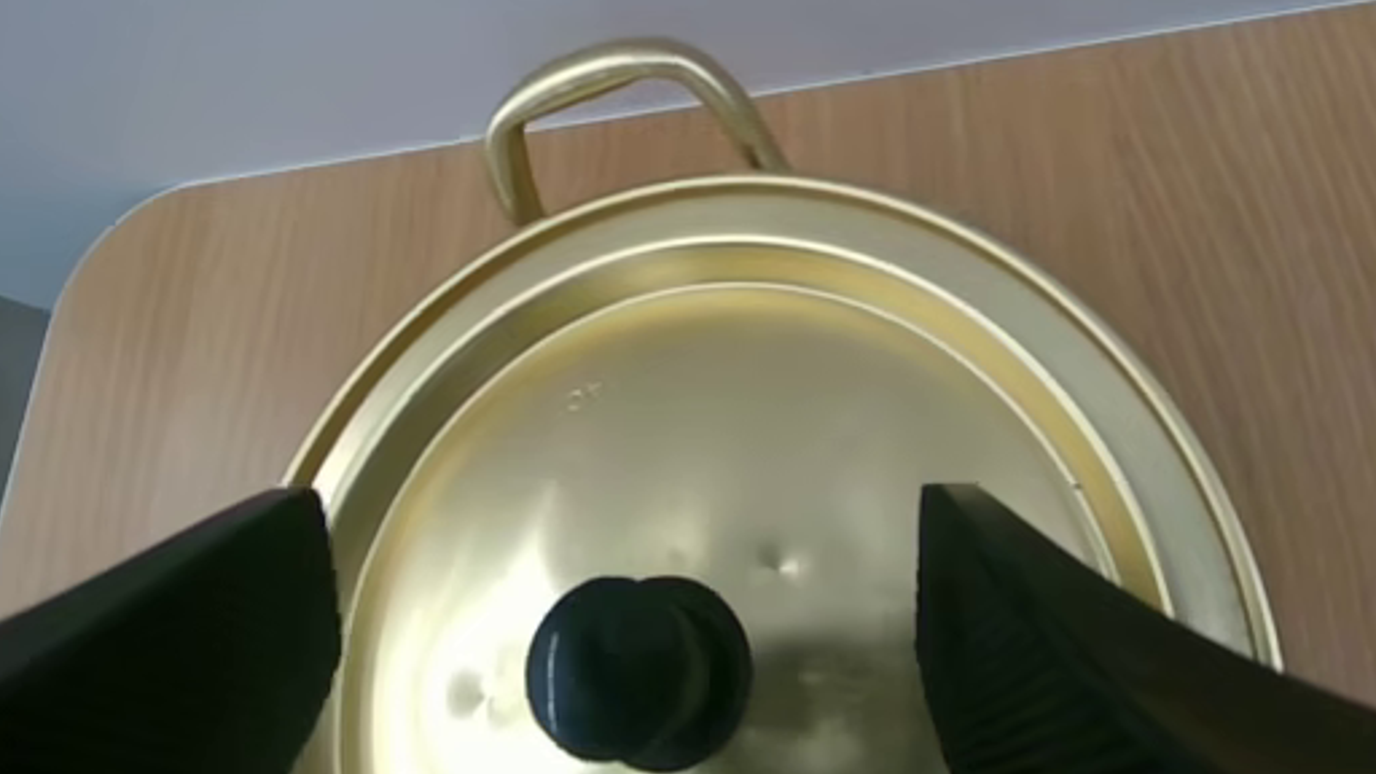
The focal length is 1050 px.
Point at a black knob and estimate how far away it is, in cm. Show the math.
Location: (638, 665)
Edge pixels: (639, 581), (639, 767)
Size in the image = 767 - 581 = 186 px
Actual size ≈ 2.6 cm
Distance from the camera = focal length * actual size / size in the image = 1050 * 2.6 / 186 = 14.7 cm
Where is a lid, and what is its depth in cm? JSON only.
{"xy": [708, 382], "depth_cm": 18.2}
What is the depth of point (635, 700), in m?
0.14
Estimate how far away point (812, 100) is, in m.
0.28
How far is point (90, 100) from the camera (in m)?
0.29
